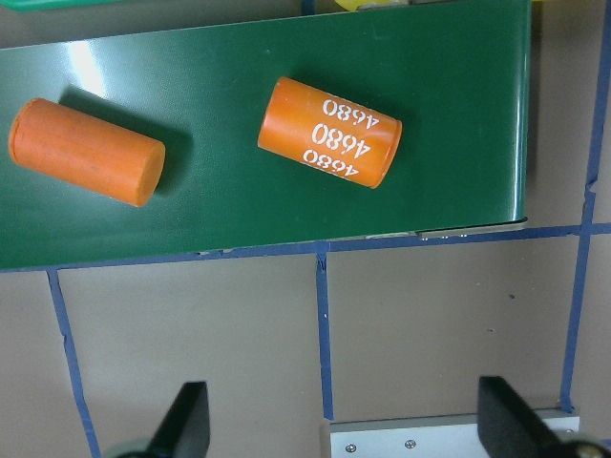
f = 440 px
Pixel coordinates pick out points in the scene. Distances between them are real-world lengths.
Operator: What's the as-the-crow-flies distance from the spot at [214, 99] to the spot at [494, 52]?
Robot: ~18.7cm
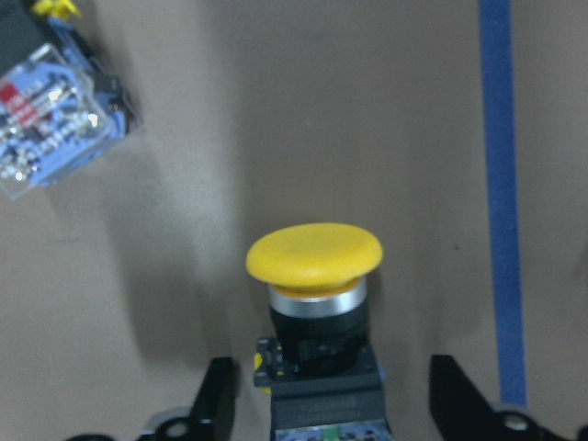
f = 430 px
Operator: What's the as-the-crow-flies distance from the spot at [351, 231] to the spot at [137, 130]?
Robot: ~7.3cm
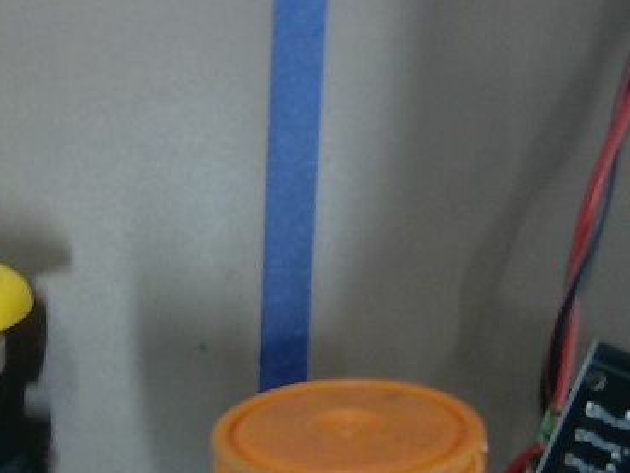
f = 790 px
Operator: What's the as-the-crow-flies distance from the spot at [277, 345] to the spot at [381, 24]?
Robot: ~6.6cm
